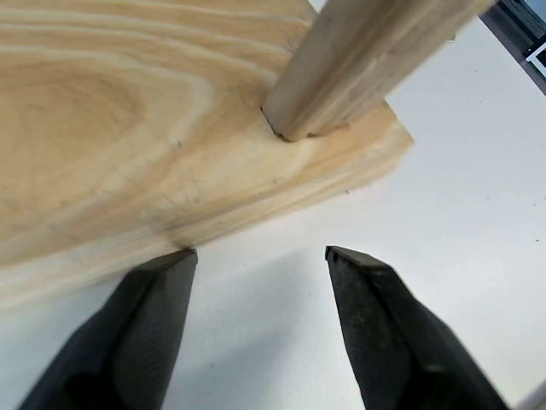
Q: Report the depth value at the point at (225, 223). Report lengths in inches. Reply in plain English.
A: The depth is 4 in.
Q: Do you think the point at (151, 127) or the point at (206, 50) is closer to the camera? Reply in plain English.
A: The point at (151, 127), by the look of it.
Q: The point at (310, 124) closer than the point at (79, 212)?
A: no
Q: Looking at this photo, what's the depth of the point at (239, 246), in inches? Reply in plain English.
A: The point at (239, 246) sits about 4 in away.
